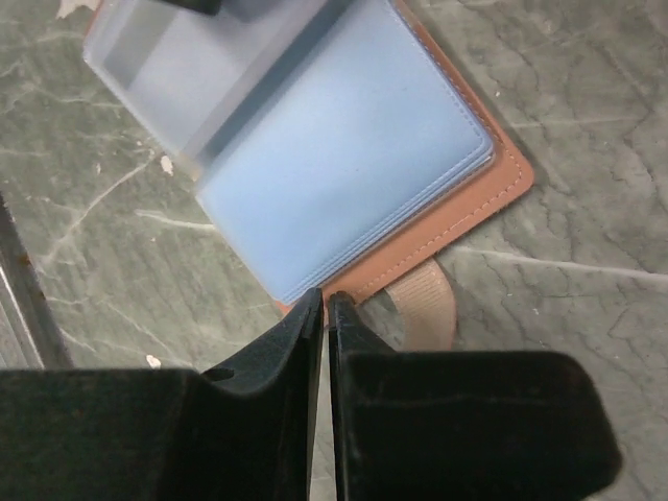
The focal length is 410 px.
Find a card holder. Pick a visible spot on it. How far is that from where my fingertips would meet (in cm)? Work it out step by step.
Where the fingertips would meet: pixel (333, 294), depth ≈ 14.9 cm
Card holder: pixel (365, 136), depth ≈ 12.8 cm
Forward = object depth - fingertip depth = 12.8 - 14.9 = -2.1 cm
Right of the fingertips ≈ 1.1 cm
Down from the fingertips ≈ -5.2 cm
Distance = √(forward² + right² + down²) = √((-2.1)² + 1.1² + (-5.2)²) = 5.7 cm
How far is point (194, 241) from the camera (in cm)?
18.4
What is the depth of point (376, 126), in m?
0.126
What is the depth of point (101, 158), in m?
0.197
